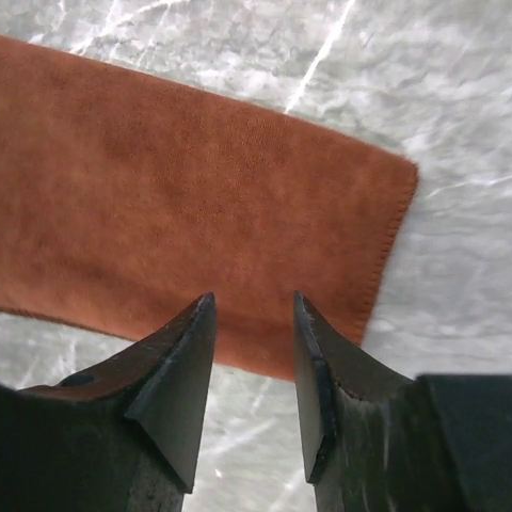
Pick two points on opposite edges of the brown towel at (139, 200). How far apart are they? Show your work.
Actual span ≈ 14.2 cm
Opposite edges: (104, 331), (171, 83)
Span in the image = √((171 − 104)² + (331 − 83)²) = 257 px
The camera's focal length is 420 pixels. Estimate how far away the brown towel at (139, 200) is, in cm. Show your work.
Distance from the camera = focal length × actual span ÷ span in the image = 420 × 14.2 ÷ 257 = 23.2 cm
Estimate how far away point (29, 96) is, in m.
0.218
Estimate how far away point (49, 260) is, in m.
0.235
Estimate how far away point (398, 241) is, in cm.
23.7
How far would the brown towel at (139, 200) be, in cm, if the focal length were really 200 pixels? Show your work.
Distance from the camera = focal length × actual span ÷ span in the image = 200 × 14.2 ÷ 257 = 11.1 cm
